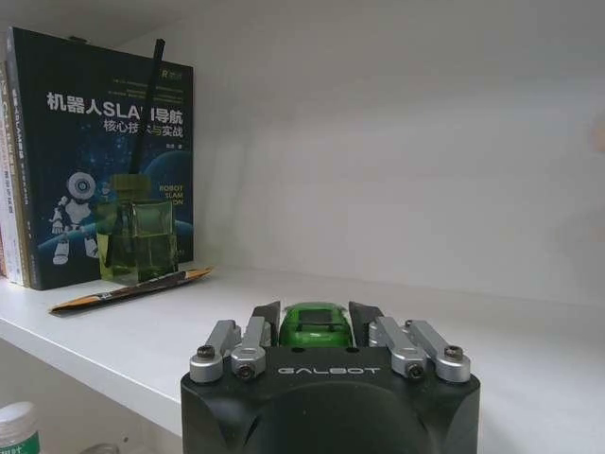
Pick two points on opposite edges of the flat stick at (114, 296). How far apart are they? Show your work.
Physical span ≈ 14.6 cm
Edges: (52, 313), (210, 270)
Span in the image = √((210 - 52)² + (313 - 270)²) = 164 px
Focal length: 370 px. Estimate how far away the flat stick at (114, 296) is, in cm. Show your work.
Distance from the camera = focal length · physical span / span in the image = 370 · 14.6 / 164 = 32.9 cm
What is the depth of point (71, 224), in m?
0.393
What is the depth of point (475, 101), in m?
0.294
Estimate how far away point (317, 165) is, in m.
0.386
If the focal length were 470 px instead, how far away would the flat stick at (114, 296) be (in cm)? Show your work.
Distance from the camera = focal length · physical span / span in the image = 470 · 14.6 / 164 = 41.8 cm
